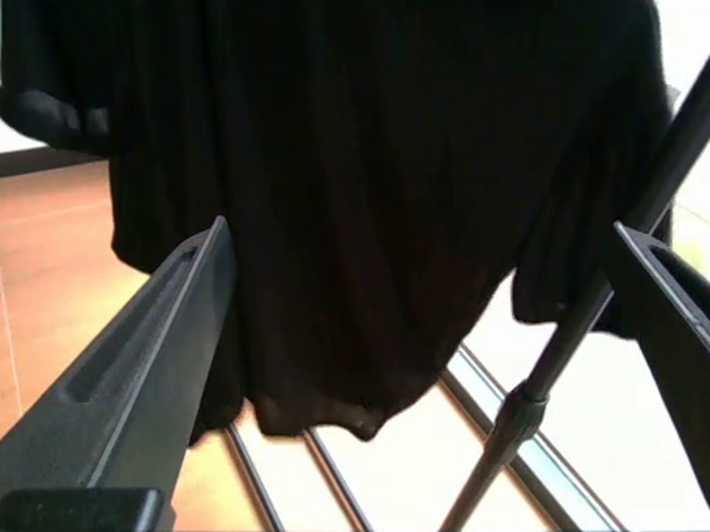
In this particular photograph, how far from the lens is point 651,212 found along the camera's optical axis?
25.5cm

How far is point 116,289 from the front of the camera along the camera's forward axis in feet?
4.48

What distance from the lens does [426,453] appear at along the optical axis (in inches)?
45.82

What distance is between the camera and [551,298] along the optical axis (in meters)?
0.33

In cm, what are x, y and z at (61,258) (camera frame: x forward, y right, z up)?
(142.8, -81.0, 2.1)

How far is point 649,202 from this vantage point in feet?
0.83

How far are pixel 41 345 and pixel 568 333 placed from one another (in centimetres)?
127.6

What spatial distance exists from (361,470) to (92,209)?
112.5cm

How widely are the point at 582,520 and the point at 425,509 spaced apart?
33.8 centimetres

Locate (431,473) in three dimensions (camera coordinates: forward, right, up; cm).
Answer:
(113.2, 17.5, -47.3)

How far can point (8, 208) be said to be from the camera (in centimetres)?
155.4

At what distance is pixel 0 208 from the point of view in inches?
61.09

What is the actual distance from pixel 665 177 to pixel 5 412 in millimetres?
1303

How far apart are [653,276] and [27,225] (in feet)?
5.71

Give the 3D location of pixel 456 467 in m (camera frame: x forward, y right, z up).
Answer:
(1.142, 0.235, -0.464)

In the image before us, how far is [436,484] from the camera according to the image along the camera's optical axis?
111.5cm

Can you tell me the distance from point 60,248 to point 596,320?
1.51m

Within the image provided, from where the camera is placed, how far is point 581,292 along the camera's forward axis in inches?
12.22
